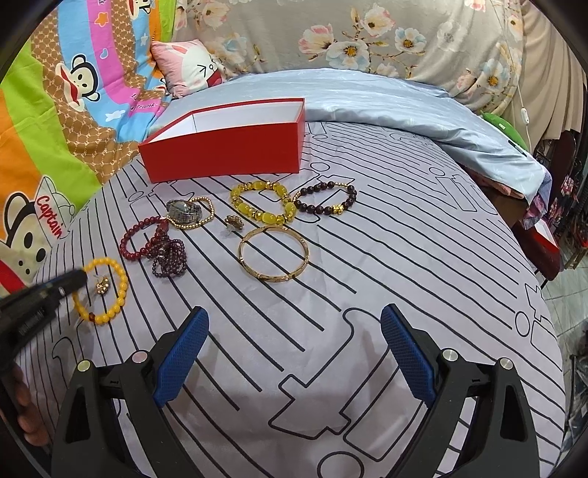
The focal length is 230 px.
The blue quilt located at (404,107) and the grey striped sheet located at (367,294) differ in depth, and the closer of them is the grey striped sheet.
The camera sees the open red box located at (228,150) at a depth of 24.8 centimeters.
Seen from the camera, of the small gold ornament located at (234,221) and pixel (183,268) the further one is the small gold ornament located at (234,221).
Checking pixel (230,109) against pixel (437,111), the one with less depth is pixel (230,109).
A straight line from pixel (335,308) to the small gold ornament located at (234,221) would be 11.5 centimeters long.
